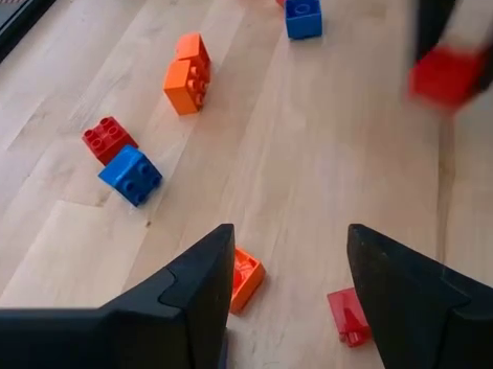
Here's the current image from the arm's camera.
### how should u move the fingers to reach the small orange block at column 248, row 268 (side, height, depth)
left 0.015 meters, then down 0.055 meters, then forward 0.068 meters

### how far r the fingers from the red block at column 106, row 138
0.222 meters

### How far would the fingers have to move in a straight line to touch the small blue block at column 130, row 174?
0.163 meters

